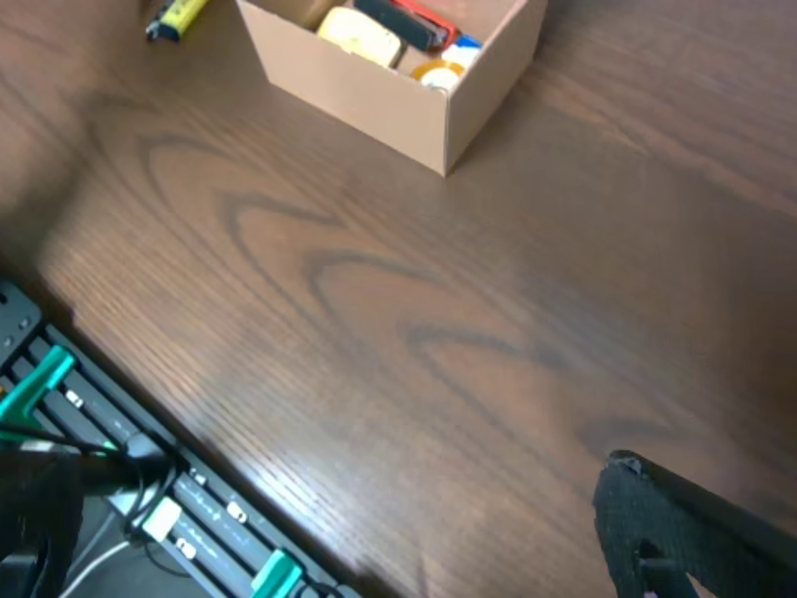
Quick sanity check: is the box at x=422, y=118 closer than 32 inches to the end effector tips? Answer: Yes
